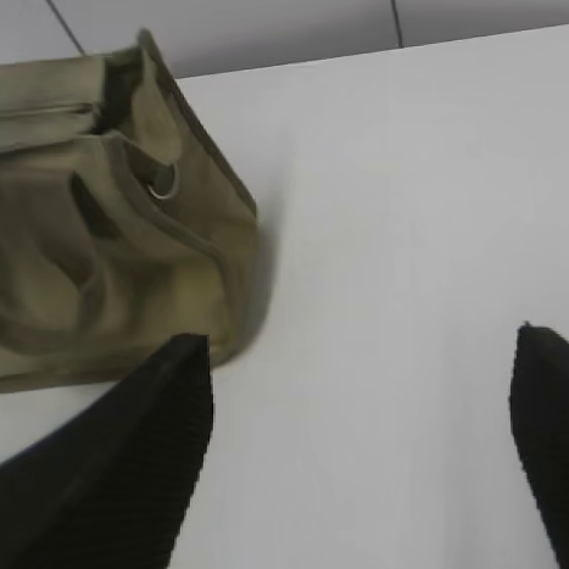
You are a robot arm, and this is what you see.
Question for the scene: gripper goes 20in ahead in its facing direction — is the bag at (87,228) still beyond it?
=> No
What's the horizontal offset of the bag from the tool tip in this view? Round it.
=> 6in to the left
